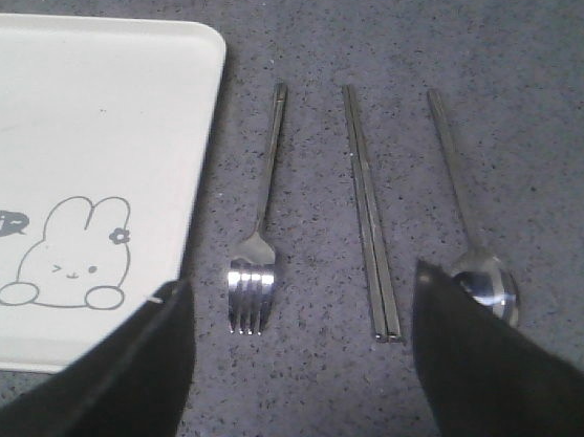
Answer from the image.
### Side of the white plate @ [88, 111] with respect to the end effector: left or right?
Left.

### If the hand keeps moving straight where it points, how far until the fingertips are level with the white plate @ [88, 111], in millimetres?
Approx. 255 mm.

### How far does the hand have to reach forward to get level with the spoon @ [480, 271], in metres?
Approx. 0.154 m.

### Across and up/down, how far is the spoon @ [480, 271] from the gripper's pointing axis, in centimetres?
9.8 cm right and 8.2 cm down.

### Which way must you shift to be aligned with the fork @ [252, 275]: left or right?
Left.

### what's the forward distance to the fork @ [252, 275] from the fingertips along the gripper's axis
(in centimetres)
Approx. 15.1 cm.

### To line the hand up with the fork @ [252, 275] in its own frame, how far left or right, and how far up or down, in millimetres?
29 mm left and 83 mm down.

